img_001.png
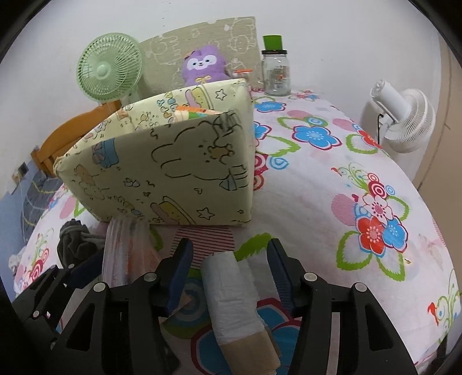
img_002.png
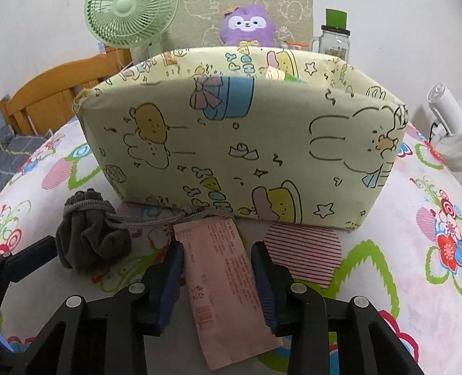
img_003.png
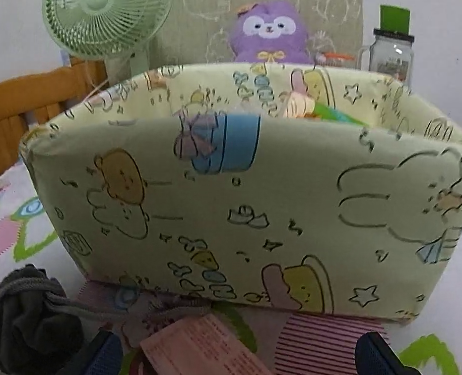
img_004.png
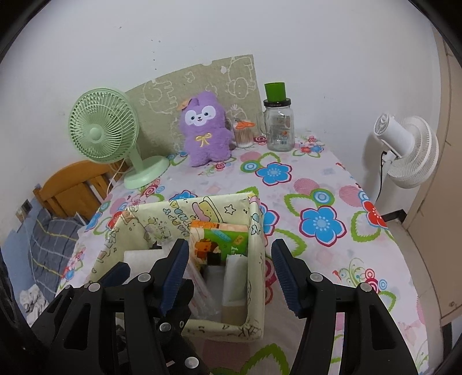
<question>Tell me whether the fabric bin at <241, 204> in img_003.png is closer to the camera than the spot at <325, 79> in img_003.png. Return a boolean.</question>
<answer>True</answer>
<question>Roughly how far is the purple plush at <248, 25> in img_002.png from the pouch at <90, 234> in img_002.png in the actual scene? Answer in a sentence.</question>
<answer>Going straight from the purple plush at <248, 25> in img_002.png to the pouch at <90, 234> in img_002.png covers 0.536 m.</answer>
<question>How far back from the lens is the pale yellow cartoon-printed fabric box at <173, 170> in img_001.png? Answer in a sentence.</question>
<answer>Measured from the camera, the pale yellow cartoon-printed fabric box at <173, 170> in img_001.png is 0.113 m away.</answer>
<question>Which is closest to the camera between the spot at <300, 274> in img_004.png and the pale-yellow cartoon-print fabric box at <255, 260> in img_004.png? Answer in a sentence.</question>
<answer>The spot at <300, 274> in img_004.png and the pale-yellow cartoon-print fabric box at <255, 260> in img_004.png differ in depth, and the closer of them is the spot at <300, 274> in img_004.png.</answer>
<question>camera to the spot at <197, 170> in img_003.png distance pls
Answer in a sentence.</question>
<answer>Seen from the camera, the spot at <197, 170> in img_003.png lies at a depth of 0.109 m.</answer>
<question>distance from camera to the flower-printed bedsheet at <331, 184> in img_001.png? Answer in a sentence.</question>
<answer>The flower-printed bedsheet at <331, 184> in img_001.png lies at roughly 0.175 m from the camera.</answer>
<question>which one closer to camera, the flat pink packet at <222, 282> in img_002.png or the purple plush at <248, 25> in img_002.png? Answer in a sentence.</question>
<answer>Of the flat pink packet at <222, 282> in img_002.png and the purple plush at <248, 25> in img_002.png, the lower depth value goes to the flat pink packet.</answer>
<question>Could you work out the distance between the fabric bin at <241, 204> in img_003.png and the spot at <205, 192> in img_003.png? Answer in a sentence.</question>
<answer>The fabric bin at <241, 204> in img_003.png and the spot at <205, 192> in img_003.png are 0.014 m apart.</answer>
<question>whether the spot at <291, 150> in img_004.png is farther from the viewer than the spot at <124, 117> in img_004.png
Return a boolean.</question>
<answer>True</answer>
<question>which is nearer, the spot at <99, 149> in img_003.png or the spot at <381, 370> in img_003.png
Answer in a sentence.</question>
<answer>Between the spot at <99, 149> in img_003.png and the spot at <381, 370> in img_003.png, the lens is nearest to the spot at <381, 370> in img_003.png.</answer>
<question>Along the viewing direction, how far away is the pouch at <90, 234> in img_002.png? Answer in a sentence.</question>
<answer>The pouch at <90, 234> in img_002.png is at a depth of 0.117 m.</answer>
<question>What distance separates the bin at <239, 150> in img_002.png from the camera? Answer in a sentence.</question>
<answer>The bin at <239, 150> in img_002.png is at a depth of 0.111 m.</answer>
